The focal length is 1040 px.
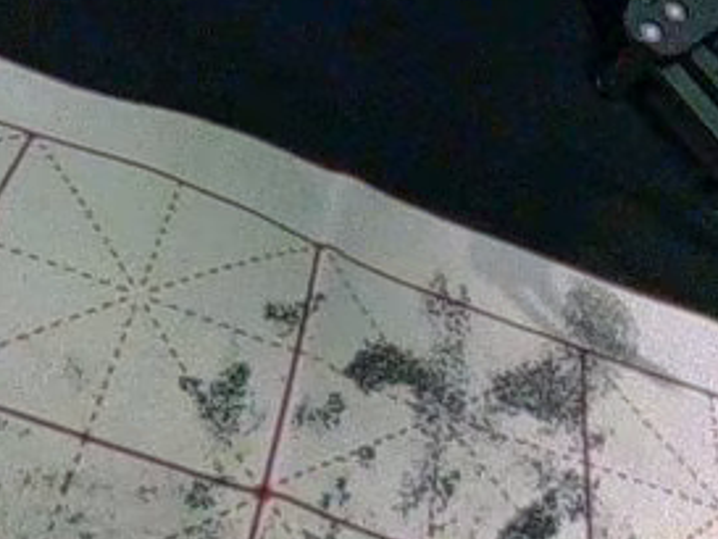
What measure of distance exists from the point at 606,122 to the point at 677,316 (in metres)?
0.109

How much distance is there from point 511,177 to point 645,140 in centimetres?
8.6

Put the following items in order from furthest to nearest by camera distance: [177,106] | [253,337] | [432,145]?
[432,145], [177,106], [253,337]

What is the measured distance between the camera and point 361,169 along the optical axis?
0.381 meters

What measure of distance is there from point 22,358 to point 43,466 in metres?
0.034

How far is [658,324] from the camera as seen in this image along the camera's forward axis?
384 mm

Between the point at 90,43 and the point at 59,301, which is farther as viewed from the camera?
the point at 90,43

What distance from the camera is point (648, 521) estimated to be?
31.7cm

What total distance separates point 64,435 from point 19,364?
2.5cm

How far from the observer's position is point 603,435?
336 mm

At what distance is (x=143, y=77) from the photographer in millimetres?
372

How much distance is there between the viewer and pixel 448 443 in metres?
0.310

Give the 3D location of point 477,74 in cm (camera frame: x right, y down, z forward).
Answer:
(4.9, -8.1, 45.1)

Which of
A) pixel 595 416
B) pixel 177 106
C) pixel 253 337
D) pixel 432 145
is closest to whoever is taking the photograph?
pixel 253 337

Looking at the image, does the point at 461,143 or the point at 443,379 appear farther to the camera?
the point at 461,143

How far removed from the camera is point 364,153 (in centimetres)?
38.8

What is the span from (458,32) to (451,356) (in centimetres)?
18.7

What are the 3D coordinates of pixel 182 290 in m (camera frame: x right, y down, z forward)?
(-0.053, 0.007, 0.310)

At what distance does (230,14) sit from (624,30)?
0.637 ft

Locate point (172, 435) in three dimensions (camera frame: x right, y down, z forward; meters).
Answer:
(-0.051, 0.045, 0.276)

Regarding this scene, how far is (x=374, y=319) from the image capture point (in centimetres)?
33.3

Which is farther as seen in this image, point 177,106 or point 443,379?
point 177,106

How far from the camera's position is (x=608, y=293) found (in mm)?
386
